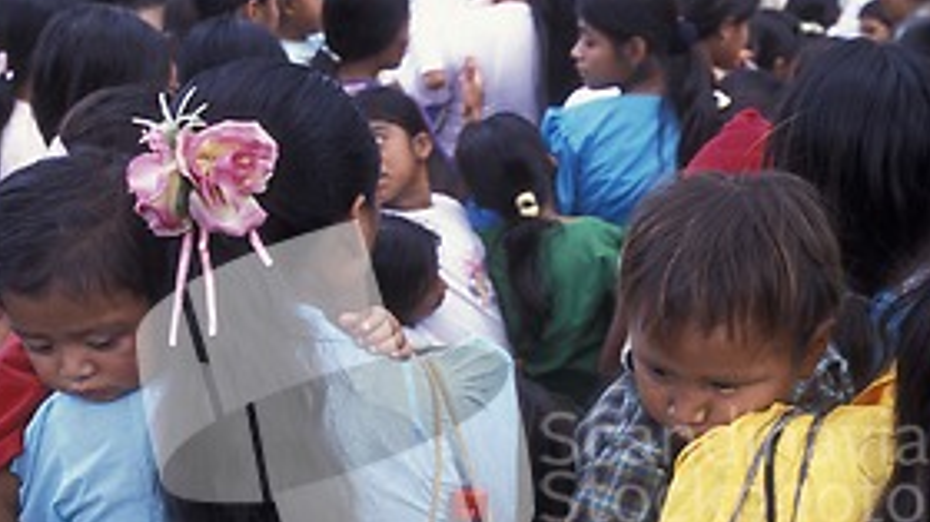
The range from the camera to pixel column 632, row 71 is 314 cm.
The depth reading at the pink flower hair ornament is 155 cm.
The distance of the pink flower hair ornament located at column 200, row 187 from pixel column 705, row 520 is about 46 cm.
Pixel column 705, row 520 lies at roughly 146 cm from the camera.
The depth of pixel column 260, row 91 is 173 cm.
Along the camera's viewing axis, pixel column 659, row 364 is 164 cm out.
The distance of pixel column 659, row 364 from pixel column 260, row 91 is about 41 cm.
